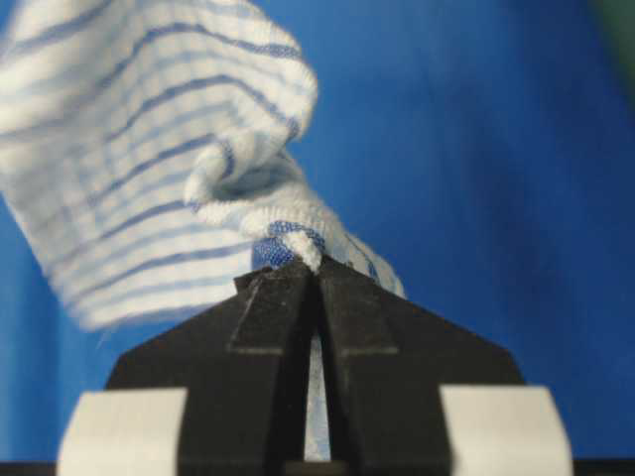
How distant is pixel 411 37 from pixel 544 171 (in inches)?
5.73

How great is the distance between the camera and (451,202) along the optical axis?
445mm

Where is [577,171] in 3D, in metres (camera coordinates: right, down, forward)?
(0.188, -0.054, 0.458)

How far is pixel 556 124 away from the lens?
1.549 ft

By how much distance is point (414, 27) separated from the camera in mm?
502

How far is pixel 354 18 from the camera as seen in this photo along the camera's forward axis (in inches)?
19.82

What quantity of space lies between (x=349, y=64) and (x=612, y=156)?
7.98 inches

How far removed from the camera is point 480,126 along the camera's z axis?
18.54 inches

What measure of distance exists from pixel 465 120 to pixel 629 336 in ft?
0.61

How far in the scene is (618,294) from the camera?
16.59 inches

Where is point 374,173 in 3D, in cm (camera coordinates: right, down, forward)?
(4.3, -5.2, 45.3)

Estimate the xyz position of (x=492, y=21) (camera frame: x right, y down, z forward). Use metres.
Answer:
(0.140, -0.177, 0.504)

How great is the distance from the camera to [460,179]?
1.486 feet

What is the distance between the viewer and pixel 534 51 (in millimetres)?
495

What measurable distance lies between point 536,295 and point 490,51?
19.6 centimetres

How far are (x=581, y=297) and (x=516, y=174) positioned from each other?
0.321 feet

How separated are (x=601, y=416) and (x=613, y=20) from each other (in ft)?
1.04

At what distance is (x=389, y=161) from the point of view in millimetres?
458
